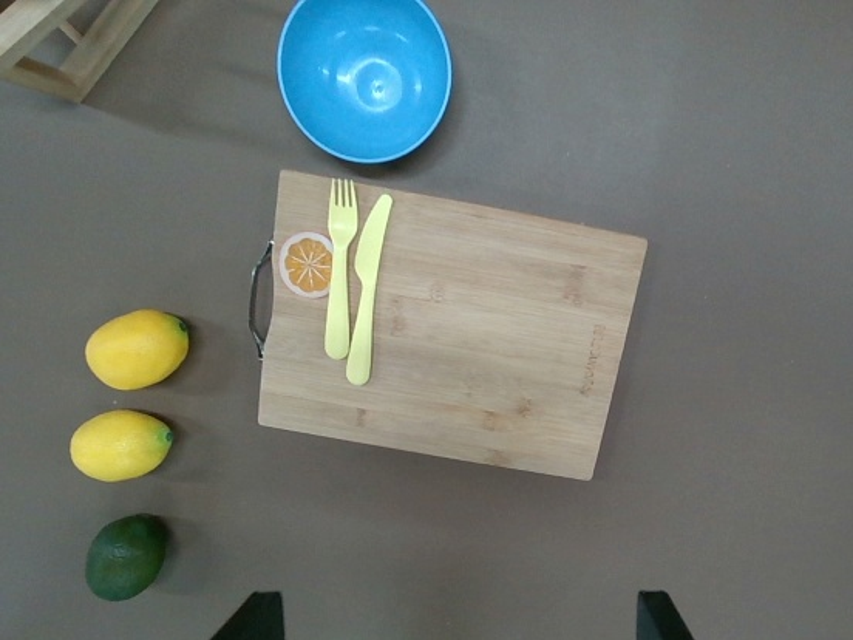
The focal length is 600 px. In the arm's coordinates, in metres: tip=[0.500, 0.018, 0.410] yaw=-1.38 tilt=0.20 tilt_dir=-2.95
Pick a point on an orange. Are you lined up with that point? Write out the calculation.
Orange: pixel (306, 251)
Where the gripper would land: (487, 323)
Offset right in the image ≈ -0.157 m
Offset up in the image ≈ 0.068 m
Image right, in the arm's axes = (cos(yaw), sin(yaw)) = (cos(-1.38), sin(-1.38)) = (0.190, -0.982)
Image up, in the arm's axes = (-sin(yaw), cos(yaw)) = (0.982, 0.190)
Move = offset right × image right + offset up × image up = -0.157 × (0.190, -0.982) + 0.068 × (0.982, 0.190) = (0.037, 0.167) m
New position = tip + move = (0.500, 0.018) + (0.037, 0.167) = (0.537, 0.185) m
Distance to move = √(0.037² + 0.167²) = 0.171 m
Lined up (within 0.02 m)? 0.171 ≥ 0.02, so no
